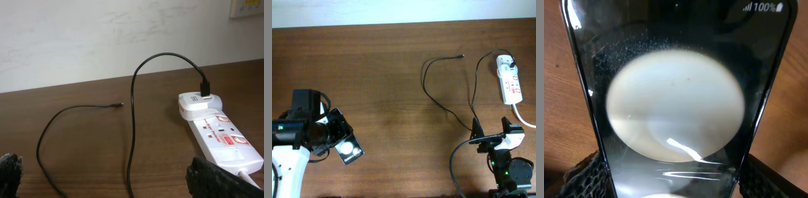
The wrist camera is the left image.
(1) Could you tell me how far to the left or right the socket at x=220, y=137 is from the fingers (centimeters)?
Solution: Right by 18.3 cm.
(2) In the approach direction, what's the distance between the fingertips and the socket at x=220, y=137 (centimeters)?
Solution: Approx. 16.3 cm.
